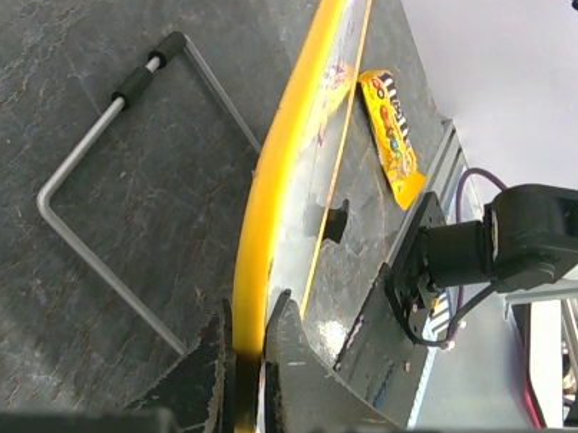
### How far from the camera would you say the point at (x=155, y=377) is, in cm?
25.5 cm

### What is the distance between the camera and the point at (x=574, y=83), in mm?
740 mm

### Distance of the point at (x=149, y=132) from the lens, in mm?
285 mm

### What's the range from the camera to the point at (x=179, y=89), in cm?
31.3 cm

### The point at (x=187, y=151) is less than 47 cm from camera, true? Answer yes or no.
Yes

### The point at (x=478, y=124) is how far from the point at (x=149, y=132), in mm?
627 mm

